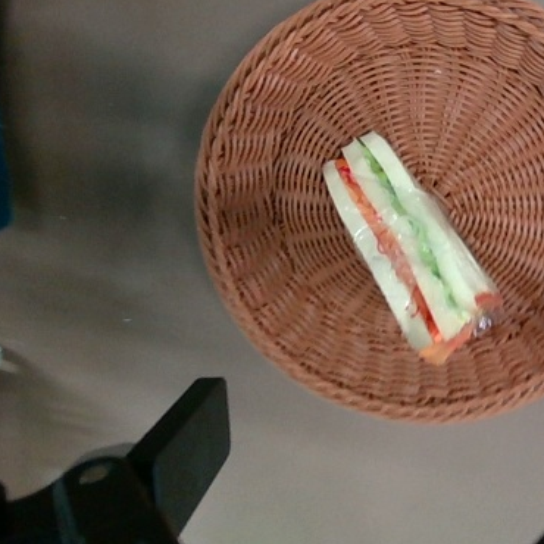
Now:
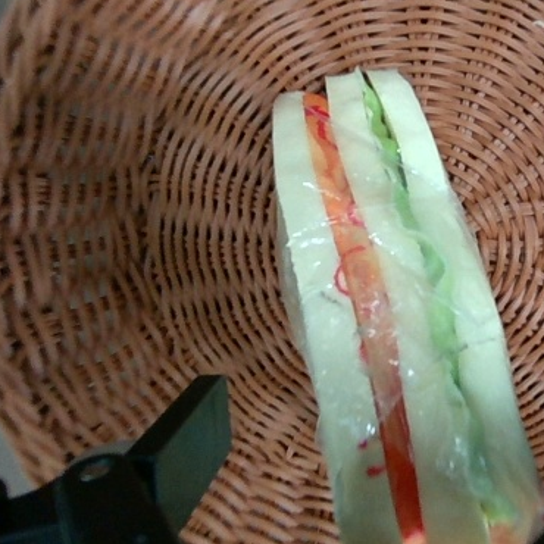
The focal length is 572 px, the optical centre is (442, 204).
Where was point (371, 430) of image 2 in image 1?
[408, 302]
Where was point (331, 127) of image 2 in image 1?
[353, 175]
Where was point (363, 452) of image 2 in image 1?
[407, 310]
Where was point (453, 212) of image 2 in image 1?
[419, 200]
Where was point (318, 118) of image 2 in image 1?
[345, 173]
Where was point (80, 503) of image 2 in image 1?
on the gripper
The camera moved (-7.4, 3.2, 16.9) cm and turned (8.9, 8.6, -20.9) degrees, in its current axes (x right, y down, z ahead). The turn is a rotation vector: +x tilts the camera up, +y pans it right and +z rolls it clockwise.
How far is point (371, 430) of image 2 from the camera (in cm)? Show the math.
Same point in image 1: (408, 302)
Lens distortion: small
Corrected for the turn = (408, 302) rotated by (-8.9, -8.6, 20.9) degrees = (267, 362)
Parallax in x = 267 - 371 = -104 px
Pixels from centre = 267 - 442 = -175 px
Depth = (focal length * move right - pixels from centre * move ahead) / parallax = (572 * (-7.4) - (-175) * 16.9) / (-104) = (-4232.8 - (-2957.5)) / (-104) = -1275.3 / (-104) = 12.3 cm
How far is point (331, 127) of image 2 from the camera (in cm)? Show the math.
Same point in image 1: (353, 175)
Lens distortion: small
Corrected for the turn = (353, 175) rotated by (-8.9, -8.6, 20.9) degrees = (265, 216)
Parallax in y = 216 - 127 = 89 px
Pixels from centre = 216 - 204 = 12 px
Depth = (focal length * move down - pixels from centre * move ahead) / parallax = (572 * 3.2 - 12 * 16.9) / 89 = (1830.4 - 202.8) / 89 = 1627.6 / 89 = 18.3 cm
